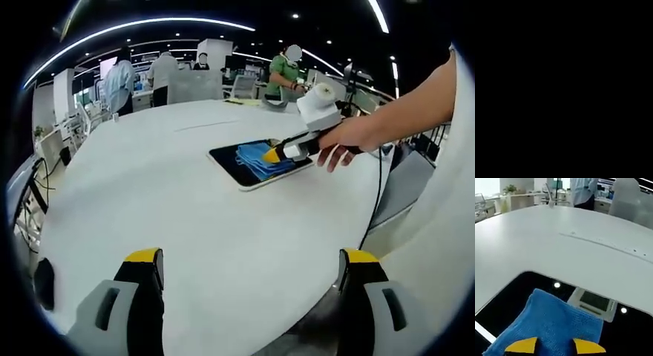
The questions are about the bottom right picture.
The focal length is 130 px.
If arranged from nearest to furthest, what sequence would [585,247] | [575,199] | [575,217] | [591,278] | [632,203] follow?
[591,278]
[585,247]
[575,217]
[632,203]
[575,199]

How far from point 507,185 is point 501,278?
628.8 cm

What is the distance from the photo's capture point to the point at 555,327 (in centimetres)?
11.7

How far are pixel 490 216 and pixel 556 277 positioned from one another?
15.467ft

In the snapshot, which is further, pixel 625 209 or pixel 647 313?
pixel 625 209

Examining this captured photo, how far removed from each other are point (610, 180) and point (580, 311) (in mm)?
7187

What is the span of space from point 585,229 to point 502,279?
1.210 ft

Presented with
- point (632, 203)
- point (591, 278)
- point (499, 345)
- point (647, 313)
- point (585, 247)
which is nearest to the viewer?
point (499, 345)

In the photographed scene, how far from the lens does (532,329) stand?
0.380 feet

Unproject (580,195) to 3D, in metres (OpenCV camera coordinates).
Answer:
(0.346, -1.336, 2.178)

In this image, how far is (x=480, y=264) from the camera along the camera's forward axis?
0.243 meters

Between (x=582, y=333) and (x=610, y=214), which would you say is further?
(x=610, y=214)

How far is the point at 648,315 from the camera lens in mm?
165

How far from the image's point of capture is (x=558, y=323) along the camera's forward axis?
0.120m

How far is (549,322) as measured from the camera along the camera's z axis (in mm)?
122

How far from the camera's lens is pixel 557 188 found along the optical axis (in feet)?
11.911

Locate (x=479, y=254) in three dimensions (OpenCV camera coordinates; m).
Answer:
(-0.210, -0.037, 0.279)

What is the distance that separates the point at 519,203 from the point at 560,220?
4027 millimetres

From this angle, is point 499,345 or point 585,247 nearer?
point 499,345

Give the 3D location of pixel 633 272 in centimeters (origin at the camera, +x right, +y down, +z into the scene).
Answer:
(15.7, 0.9, 26.8)

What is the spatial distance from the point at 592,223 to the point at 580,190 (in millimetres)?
1995

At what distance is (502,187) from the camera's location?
4562 millimetres

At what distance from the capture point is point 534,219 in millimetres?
564
